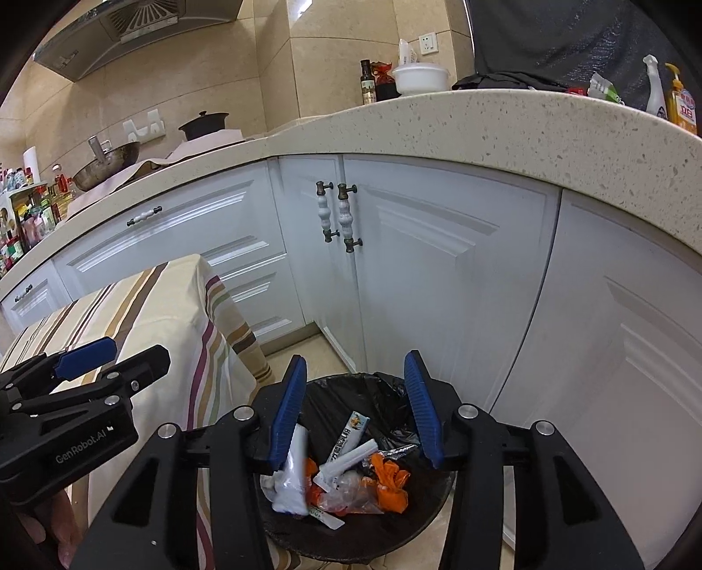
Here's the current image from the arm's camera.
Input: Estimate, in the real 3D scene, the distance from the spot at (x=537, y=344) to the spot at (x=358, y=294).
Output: ~0.379 metres.
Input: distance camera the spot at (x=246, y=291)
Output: ~0.843 metres.
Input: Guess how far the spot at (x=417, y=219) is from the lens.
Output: ~0.302 metres.
